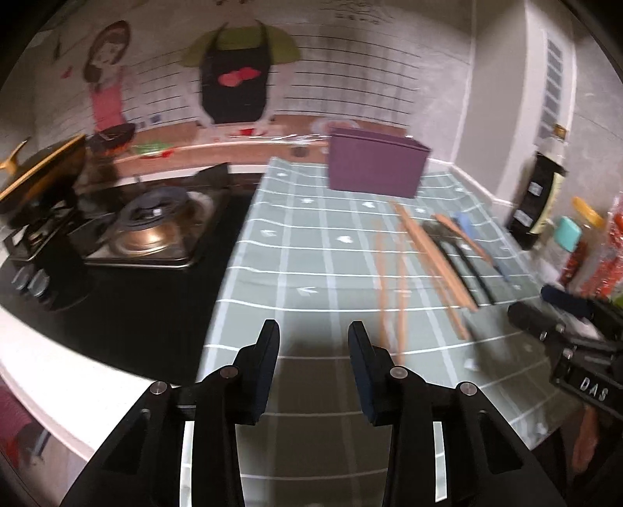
From the camera's viewpoint, the closer of the spot at (180, 156) and the spot at (184, 215) is the spot at (184, 215).
The image puts the spot at (479, 241) at a depth of 339 millimeters.
The z-distance from the camera to the spot at (492, 143) is 350 millimeters.
